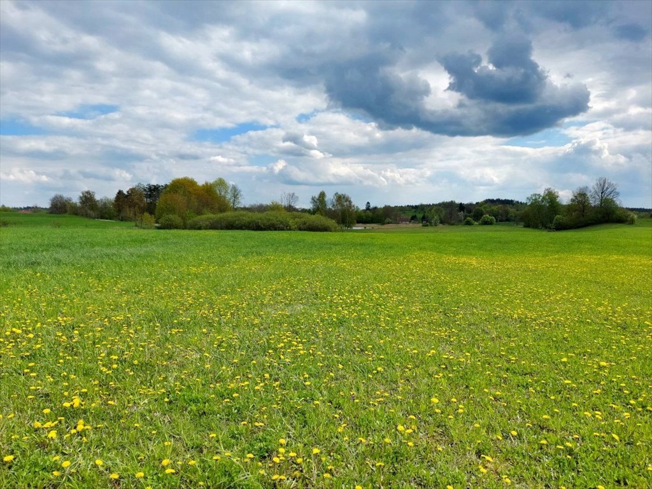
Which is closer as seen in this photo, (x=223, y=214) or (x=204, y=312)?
(x=204, y=312)

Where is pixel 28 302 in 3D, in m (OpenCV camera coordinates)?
(-8.12, 1.57, 10.63)

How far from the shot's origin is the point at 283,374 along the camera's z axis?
6.73 meters

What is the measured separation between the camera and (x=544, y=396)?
20.4 feet

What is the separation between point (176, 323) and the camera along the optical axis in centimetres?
949

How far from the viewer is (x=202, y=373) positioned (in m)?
6.70

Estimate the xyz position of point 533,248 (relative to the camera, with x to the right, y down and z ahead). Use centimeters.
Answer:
(1862, 31, 3491)

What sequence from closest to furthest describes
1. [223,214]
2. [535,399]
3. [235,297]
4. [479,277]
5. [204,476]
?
[204,476] < [535,399] < [235,297] < [479,277] < [223,214]

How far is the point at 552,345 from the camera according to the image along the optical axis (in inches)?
339

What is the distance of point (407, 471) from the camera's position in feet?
14.3

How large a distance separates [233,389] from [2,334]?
5611mm

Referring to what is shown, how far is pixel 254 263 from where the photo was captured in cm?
2119

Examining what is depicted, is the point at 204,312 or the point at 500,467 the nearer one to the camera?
the point at 500,467

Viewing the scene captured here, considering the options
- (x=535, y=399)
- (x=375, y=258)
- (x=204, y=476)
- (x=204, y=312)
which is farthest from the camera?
(x=375, y=258)

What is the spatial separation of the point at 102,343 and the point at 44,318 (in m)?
2.59

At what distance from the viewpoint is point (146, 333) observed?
28.1 feet

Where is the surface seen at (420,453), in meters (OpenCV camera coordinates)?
(1.14, 2.53, 4.71)

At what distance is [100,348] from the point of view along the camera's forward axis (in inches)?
296

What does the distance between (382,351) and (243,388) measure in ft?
10.0

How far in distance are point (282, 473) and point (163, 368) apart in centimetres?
349

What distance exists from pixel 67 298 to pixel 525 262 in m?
24.3

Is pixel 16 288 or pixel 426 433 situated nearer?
pixel 426 433

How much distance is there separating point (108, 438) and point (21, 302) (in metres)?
8.23
